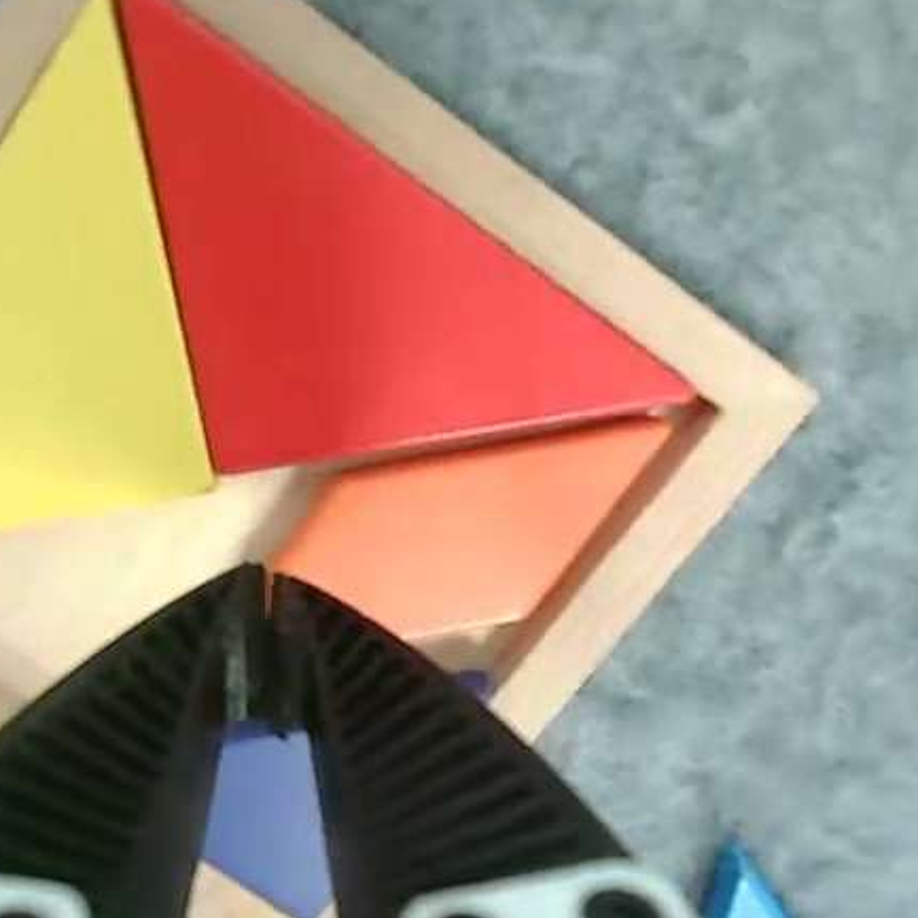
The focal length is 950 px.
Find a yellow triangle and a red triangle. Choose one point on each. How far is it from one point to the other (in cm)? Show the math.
Yellow triangle: pixel (22, 395), depth: about 13.7 cm
Red triangle: pixel (357, 319), depth: about 13.5 cm
Difference across the image: about 4.9 cm
Depth difference = 13.7 - 13.5 = 0.2 cm
Straight-line distance = sqrt(difference across the image^2 + depth difference^2) = sqrt(4.9^2 + 0.2^2) = 4.9 cm
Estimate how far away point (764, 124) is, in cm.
13.4
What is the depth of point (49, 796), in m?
0.084
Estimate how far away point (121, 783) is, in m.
0.087
